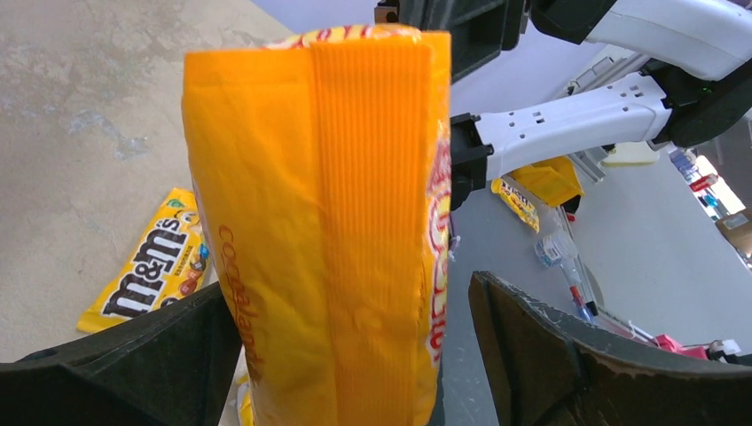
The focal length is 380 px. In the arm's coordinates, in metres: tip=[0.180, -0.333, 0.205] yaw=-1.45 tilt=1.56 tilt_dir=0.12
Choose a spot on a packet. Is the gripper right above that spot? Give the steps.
Packet: pixel (160, 277)
Where the gripper would land: (204, 400)
Gap right in the picture ≈ -0.058 m
Gap up in the picture ≈ 0.067 m
Picture right, in the arm's axes = (cos(yaw), sin(yaw)) = (cos(-1.45), sin(-1.45)) = (0.121, -0.993)
Picture up, in the arm's axes = (-sin(yaw), cos(yaw)) = (0.993, 0.121)
Move = gap right × picture right + gap up × picture up = -0.058 × (0.121, -0.993) + 0.067 × (0.993, 0.121) = (0.060, 0.066) m
Goal = tip + move = (0.180, -0.333) + (0.060, 0.066) = (0.240, -0.267) m
Length of the move = √(0.060² + 0.066²) = 0.089 m
Lined up (within 0.02 m)? 0.089 ≥ 0.02, so no
